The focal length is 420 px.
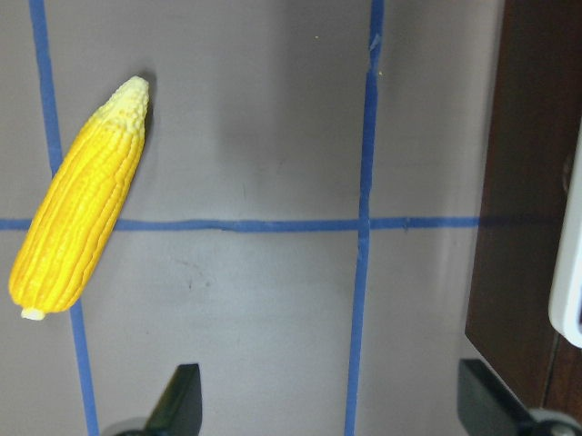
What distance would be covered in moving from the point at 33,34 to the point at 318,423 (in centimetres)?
37.8

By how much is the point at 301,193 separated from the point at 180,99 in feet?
0.359

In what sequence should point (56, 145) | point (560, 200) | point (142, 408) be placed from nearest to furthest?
point (560, 200) < point (56, 145) < point (142, 408)

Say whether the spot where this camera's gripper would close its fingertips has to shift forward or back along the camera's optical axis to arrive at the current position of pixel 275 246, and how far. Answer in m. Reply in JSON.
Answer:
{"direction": "forward", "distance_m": 0.170}

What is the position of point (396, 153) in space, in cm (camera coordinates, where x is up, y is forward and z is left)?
(5.0, 31.7, -7.7)

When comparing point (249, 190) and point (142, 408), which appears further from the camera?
point (142, 408)

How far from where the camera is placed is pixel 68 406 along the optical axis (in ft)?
1.168

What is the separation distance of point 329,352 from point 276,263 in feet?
0.312

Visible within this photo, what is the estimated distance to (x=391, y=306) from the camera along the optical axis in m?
0.355

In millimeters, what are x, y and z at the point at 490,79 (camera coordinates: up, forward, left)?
(102, 307, -143)

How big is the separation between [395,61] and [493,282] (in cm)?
18.8

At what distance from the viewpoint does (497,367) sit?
0.328 meters

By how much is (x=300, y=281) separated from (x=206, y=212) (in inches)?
3.66

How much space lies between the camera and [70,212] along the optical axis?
277 millimetres

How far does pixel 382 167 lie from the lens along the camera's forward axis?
32.0 centimetres

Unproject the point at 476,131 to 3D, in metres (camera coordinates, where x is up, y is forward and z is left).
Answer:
(0.067, 0.317, -0.137)

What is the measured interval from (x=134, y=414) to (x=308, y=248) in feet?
0.694

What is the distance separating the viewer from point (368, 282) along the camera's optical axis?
34.7 centimetres

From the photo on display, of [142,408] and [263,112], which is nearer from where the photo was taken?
[263,112]

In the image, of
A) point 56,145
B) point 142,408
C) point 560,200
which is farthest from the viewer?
point 142,408

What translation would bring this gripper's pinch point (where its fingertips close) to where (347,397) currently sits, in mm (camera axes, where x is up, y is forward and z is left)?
(-102, 218, -36)

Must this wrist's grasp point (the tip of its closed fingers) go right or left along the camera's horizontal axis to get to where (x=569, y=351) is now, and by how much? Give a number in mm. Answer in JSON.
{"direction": "right", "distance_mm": 163}

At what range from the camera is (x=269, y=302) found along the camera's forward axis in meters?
0.344

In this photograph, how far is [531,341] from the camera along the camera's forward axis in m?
0.292

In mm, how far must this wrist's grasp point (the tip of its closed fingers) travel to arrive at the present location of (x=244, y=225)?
179

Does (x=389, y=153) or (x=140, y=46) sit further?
(x=389, y=153)

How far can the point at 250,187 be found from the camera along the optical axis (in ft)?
1.034
